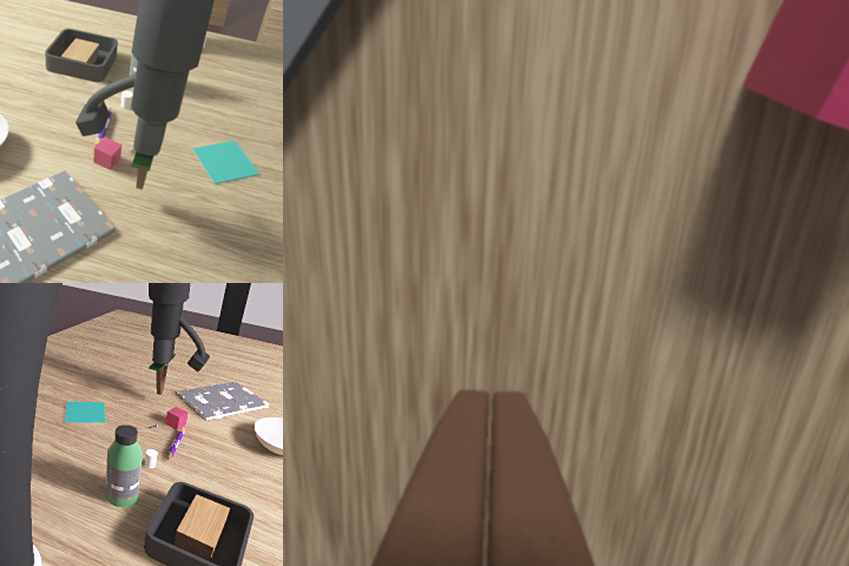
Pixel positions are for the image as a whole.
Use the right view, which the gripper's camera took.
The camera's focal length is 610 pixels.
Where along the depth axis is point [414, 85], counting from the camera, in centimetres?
Roughly 10.7cm from the viewpoint.
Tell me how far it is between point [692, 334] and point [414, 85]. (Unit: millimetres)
The distance is about 75mm.
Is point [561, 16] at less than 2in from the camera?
No.
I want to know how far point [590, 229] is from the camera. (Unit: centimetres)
It's about 12.1cm away.
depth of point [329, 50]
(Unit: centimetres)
Depth: 10.3cm.
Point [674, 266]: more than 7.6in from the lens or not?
No.
